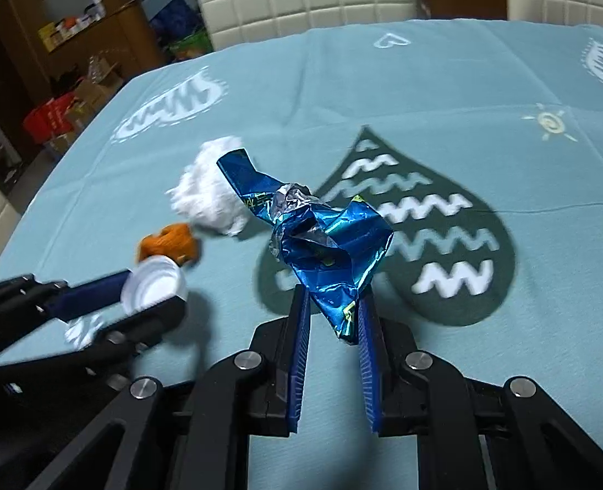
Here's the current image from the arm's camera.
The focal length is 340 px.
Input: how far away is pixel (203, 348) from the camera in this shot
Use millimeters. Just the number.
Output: 177
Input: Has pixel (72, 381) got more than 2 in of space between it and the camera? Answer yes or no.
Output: Yes.
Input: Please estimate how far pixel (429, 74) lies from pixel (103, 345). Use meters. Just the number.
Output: 0.341
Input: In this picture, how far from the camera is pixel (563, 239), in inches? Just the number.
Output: 6.1
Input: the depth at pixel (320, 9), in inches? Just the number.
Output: 19.5
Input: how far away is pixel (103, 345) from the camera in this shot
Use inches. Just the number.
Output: 4.5
